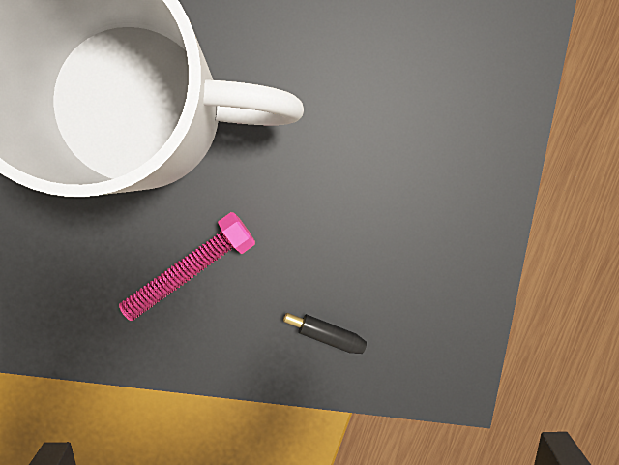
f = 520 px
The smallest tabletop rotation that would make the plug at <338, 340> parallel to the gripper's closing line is 24 deg.
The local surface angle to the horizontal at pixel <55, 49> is 90 deg.
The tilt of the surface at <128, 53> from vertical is 90 deg.
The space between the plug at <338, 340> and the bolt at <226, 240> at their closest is 4.2cm.
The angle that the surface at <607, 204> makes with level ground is 0 deg.
